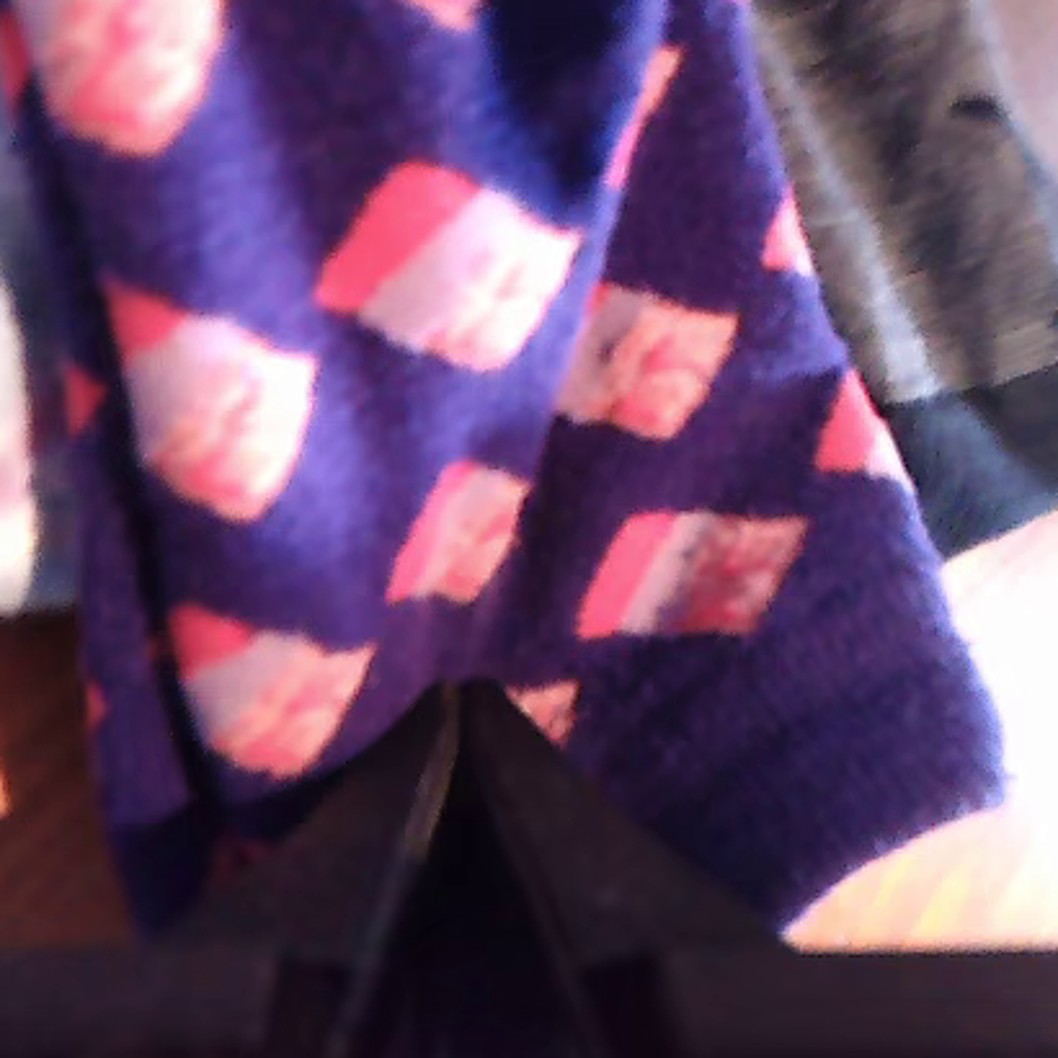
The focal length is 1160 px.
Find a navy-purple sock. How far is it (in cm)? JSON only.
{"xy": [432, 349], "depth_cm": 10.9}
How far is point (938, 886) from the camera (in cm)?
18.8
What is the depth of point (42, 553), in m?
0.109
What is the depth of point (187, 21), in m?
0.106
